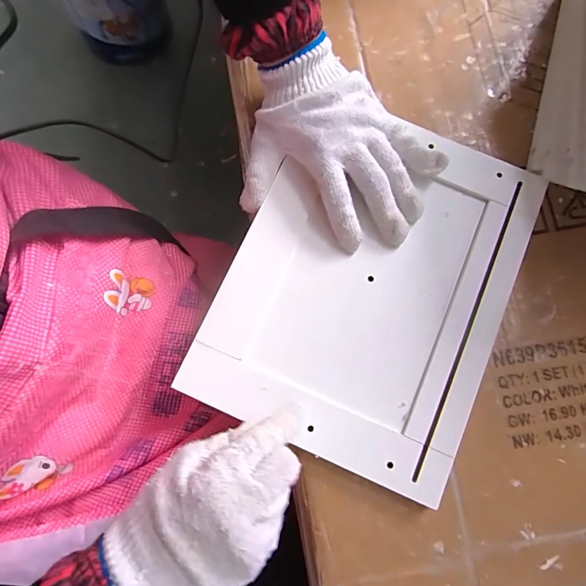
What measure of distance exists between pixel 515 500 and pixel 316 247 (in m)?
0.25

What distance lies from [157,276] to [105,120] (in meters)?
1.03

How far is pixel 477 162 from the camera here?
348 millimetres

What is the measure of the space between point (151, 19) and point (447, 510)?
132.4cm

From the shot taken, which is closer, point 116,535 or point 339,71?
point 116,535

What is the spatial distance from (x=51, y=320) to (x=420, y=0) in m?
0.44

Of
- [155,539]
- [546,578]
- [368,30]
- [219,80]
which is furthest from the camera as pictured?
[219,80]

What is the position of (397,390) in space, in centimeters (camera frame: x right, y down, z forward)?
(8.1, 7.6, 31.3)

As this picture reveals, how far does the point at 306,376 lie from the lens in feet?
1.03

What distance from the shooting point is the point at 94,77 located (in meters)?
1.21

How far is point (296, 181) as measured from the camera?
1.111ft

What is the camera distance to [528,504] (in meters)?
0.31

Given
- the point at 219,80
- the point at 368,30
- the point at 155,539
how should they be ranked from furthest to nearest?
1. the point at 219,80
2. the point at 368,30
3. the point at 155,539

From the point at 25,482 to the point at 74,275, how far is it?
0.17 metres

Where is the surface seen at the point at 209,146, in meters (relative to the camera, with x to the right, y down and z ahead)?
(-0.245, -0.429, 1.177)

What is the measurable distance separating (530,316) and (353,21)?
319 mm

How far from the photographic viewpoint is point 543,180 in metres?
0.34

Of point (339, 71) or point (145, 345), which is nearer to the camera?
point (339, 71)

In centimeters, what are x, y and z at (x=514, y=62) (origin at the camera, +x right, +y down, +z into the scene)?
(20.8, -21.6, 37.8)

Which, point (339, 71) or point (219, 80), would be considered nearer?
point (339, 71)

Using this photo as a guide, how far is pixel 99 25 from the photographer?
3.466ft

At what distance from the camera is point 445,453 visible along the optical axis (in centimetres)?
30.2

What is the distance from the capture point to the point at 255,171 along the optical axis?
1.094ft
